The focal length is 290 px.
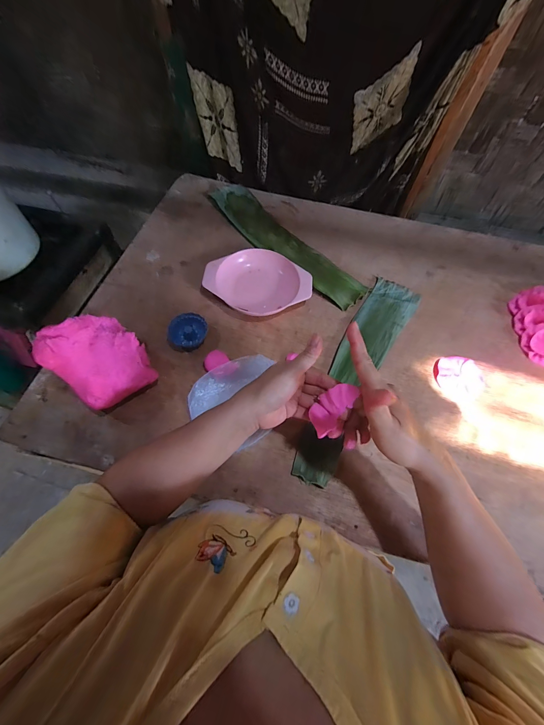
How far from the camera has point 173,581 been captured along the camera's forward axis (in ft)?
0.699

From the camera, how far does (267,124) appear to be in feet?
1.824

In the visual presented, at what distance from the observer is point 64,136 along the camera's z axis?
2.727 feet

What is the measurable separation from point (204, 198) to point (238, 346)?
0.383 meters

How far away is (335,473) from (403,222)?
57.3 cm

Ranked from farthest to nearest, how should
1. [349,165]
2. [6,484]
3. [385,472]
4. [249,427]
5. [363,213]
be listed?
[6,484] > [363,213] > [349,165] > [385,472] > [249,427]

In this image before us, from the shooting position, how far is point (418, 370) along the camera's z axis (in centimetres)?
47.3

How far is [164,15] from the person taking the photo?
493 millimetres

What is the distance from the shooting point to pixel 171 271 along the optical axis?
0.542 metres

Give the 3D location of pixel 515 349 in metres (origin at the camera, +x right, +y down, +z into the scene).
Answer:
(0.420, -0.022, 0.493)

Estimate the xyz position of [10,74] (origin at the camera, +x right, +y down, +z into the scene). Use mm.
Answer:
(-681, -750, 746)

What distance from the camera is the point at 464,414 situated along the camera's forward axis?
0.436m

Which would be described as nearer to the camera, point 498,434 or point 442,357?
point 498,434

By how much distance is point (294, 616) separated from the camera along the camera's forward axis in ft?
0.694

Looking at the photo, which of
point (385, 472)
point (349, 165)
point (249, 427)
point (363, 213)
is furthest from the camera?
point (363, 213)

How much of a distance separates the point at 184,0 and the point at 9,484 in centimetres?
172.8

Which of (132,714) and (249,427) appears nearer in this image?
(132,714)

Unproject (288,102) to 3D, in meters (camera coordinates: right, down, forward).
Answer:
(0.030, -0.475, 0.523)

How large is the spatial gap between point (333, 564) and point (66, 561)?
0.725 feet

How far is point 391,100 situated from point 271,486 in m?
0.660

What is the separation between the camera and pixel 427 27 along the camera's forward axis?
410 mm

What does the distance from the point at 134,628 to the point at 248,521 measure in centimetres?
13.6
